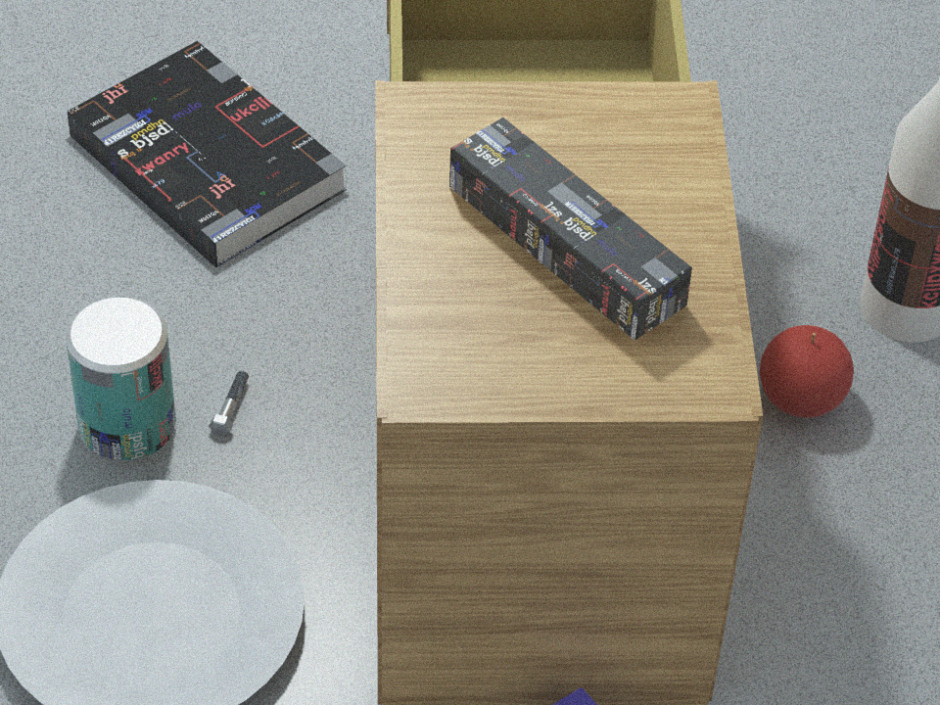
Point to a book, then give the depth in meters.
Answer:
(207,153), 2.049 meters

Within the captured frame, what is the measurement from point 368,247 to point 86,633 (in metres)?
0.432

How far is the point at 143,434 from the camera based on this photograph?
1.846 m

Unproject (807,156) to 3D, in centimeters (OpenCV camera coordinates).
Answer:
(28.7, -16.7, 210.7)

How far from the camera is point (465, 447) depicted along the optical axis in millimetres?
1515

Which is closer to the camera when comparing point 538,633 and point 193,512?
point 538,633

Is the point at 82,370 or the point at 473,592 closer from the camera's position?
the point at 473,592

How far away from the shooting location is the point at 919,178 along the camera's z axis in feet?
6.045

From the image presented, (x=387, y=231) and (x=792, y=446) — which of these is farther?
(x=792, y=446)

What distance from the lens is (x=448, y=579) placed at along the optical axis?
1.618 meters

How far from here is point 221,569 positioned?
1.800 m

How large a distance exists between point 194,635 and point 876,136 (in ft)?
2.498

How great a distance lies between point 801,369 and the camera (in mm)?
1869

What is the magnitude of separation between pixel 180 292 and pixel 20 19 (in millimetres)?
365

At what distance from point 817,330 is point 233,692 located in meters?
0.527

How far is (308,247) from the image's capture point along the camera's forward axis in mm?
2021

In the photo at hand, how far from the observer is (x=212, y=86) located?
2102 mm

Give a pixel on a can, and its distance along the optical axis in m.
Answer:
[121, 378], 1.793 m

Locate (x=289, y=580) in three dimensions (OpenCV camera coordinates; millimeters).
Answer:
(-130, 164, 1781)
